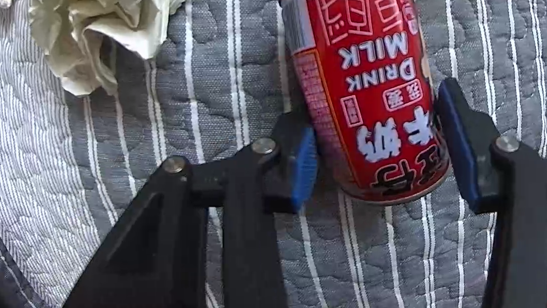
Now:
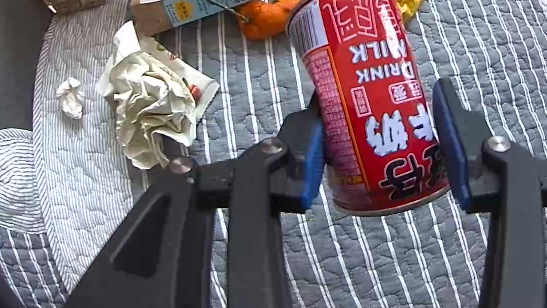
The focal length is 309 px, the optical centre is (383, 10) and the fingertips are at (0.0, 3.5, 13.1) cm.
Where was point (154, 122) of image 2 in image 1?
[89, 8]
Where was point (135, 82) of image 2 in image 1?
out of view
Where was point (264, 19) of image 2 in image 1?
out of view
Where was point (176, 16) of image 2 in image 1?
out of view
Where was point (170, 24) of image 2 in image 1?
out of view
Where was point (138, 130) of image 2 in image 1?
[65, 25]
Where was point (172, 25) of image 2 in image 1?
out of view
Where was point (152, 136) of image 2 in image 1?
[84, 36]
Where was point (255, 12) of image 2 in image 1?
out of view
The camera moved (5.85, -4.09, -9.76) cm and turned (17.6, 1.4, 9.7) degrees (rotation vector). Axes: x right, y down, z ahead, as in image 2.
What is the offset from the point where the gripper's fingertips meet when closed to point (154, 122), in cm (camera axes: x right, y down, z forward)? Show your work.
Match in image 1: (89, 8)
Lens distortion: too large to triangulate
Depth by eye ≈ 16.2 cm
Right of the camera ≈ -16.0 cm
Down from the camera ≈ 7.9 cm
From the fingertips = (right, down, depth) − fingertips = (-16.0, 7.9, 16.2) − (0.0, 3.5, 13.1) = (-16.0, 4.4, 3.1) cm
Would closing now pinch that exact spot? no
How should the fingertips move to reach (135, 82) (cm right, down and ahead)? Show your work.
Match in image 1: out of view, so can't triangulate
Depth by eye ≈ 15.4 cm
Right of the camera ≈ -16.7 cm
Down from the camera ≈ 4.9 cm
From the fingertips = (right, down, depth) − fingertips = (-16.7, 4.9, 15.4) − (0.0, 3.5, 13.1) = (-16.7, 1.4, 2.3) cm
Would closing now pinch that exact spot? no
